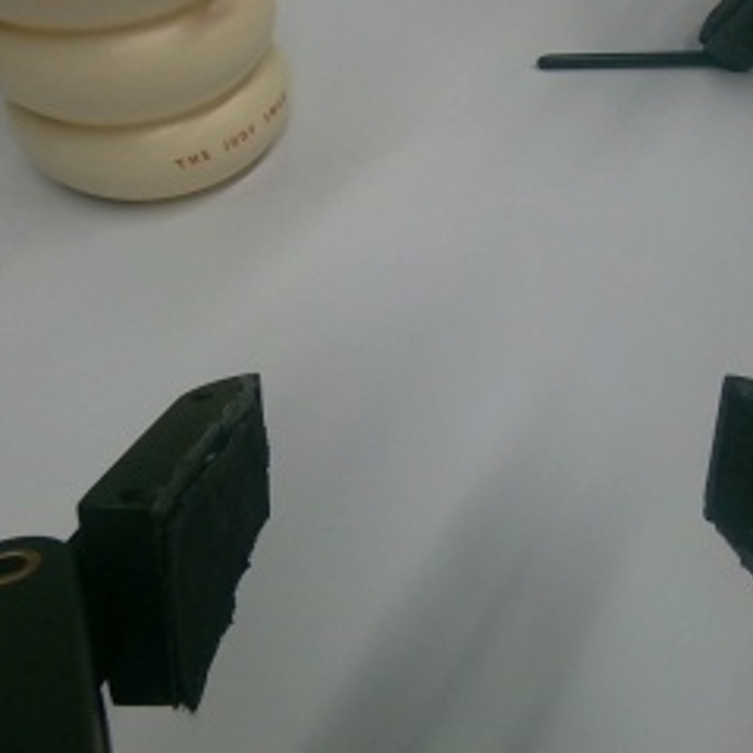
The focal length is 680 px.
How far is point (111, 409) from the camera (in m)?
0.204
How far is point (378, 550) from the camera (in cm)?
18.4
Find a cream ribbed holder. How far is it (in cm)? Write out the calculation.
Location: (139, 83)
Endpoints: (7, 100), (287, 100)
Apparent span = 287 - 7 = 280 px
Real span: about 9.1 cm
Depth = focal length * real span / apparent span = 680 * 9.1 / 280 = 22.1 cm
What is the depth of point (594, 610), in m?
0.177
